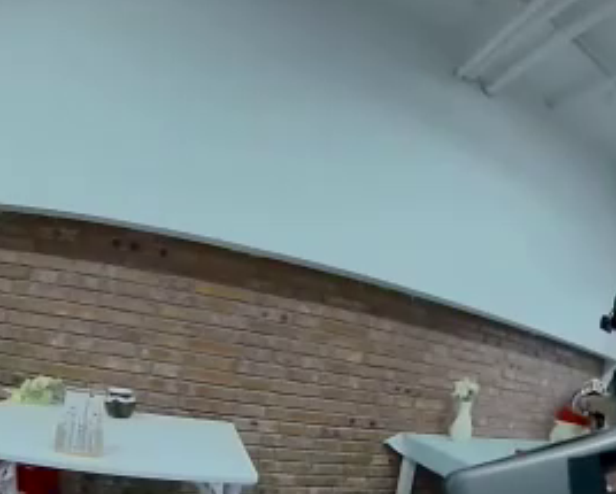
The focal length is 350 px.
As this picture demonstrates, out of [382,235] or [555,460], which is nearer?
[555,460]

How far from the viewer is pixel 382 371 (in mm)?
1516

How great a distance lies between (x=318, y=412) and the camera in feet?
4.51

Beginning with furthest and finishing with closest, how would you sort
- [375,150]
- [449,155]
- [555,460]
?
[449,155], [375,150], [555,460]

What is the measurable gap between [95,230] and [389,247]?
4.028ft

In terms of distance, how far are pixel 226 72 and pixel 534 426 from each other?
2.56 m

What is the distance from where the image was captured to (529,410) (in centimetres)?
173.1

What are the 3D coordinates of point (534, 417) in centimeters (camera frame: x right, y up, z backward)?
(144.5, -98.0, -173.1)

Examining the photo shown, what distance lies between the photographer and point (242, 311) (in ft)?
4.66

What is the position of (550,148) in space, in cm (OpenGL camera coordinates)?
(161.3, 78.8, -218.6)

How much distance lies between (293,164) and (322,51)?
0.68 m

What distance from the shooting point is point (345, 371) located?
57.73 inches

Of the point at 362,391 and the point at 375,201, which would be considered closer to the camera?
the point at 362,391

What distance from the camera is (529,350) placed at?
183.8cm

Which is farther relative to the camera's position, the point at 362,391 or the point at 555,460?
the point at 362,391

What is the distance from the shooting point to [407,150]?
1.74 m

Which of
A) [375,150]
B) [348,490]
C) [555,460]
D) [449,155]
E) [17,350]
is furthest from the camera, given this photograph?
[449,155]

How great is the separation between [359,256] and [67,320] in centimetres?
120.8

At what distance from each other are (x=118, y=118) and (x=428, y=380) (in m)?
1.81

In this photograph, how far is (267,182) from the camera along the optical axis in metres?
1.47

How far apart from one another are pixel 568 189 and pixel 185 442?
2703 mm

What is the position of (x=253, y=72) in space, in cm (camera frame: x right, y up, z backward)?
(-24.2, 79.1, -161.0)

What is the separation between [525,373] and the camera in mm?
1785
